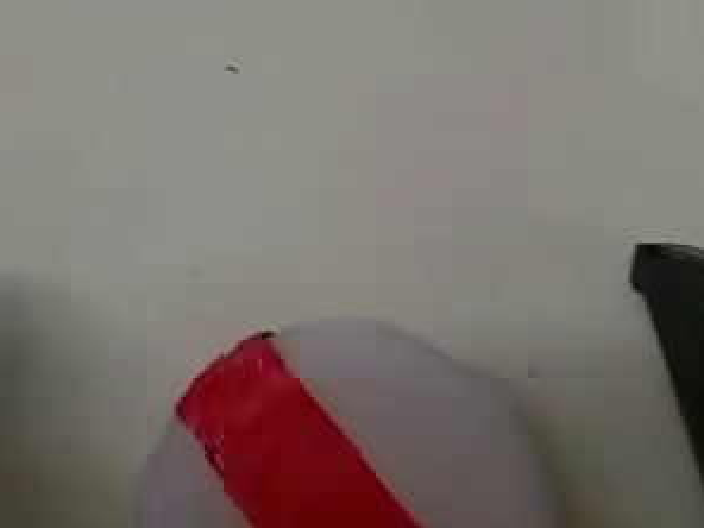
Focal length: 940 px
The estimated depth of the spot at pixel (x=55, y=429) from the camera is 3.9 inches.
The spot at pixel (x=445, y=472) lies at a distance from the spot at pixel (x=574, y=412) of about 0.8 inches.
The spot at pixel (x=484, y=417) has a depth from the camera of 3.5 inches.
Relative to the camera, the spot at pixel (x=179, y=500) sits at a depth of 3.3 inches.
The spot at pixel (x=574, y=412) lies at roughly 4.0 inches from the camera.
The 3D distance between the spot at pixel (x=386, y=438) and the spot at pixel (x=562, y=407) comes to 1.0 inches.
Between the spot at pixel (x=484, y=417) and the spot at pixel (x=55, y=429), the distance is 1.8 inches.
